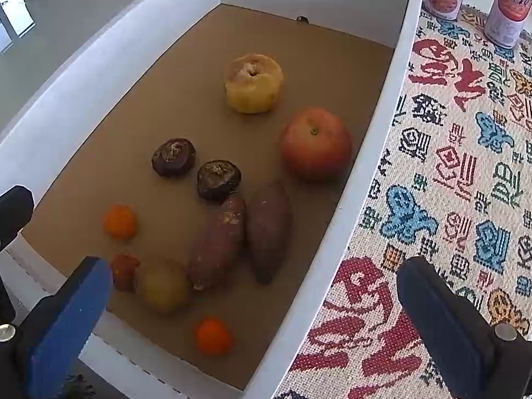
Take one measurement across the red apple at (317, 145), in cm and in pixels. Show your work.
Real size: about 6.3 cm
Edge pixels: (295, 174), (338, 118)
Size in the image = sqrt((338 - 295)^2 + (174 - 118)^2) = 71 px
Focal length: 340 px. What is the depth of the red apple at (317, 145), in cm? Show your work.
Depth = focal length * real size / size in the image = 340 * 6.3 / 71 = 30.2 cm
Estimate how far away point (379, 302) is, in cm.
25.7
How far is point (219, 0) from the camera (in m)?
0.502
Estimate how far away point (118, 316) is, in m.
0.260
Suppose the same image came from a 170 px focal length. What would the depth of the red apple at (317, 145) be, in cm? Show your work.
Depth = focal length * real size / size in the image = 170 * 6.3 / 71 = 15.1 cm
